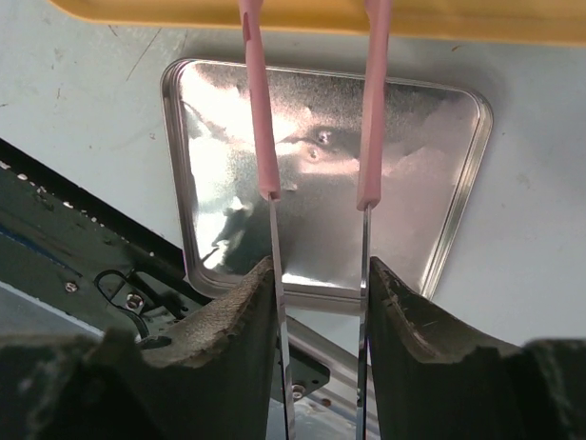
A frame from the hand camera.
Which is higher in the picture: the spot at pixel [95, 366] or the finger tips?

the finger tips

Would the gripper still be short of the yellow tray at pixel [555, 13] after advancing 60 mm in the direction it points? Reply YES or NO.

YES

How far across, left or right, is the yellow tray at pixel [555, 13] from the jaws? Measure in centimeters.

11.5 right

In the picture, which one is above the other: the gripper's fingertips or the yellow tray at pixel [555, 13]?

the yellow tray at pixel [555, 13]

